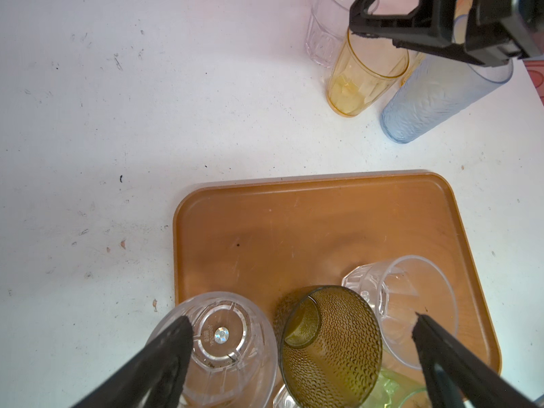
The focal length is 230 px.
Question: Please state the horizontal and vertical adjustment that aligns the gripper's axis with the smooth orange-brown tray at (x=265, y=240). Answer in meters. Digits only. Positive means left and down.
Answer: (0.040, 0.066)

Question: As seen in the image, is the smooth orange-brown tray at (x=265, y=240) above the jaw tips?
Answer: yes

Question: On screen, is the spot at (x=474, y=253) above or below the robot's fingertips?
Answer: above

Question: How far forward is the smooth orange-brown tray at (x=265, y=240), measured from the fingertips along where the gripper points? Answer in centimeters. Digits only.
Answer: 15.3

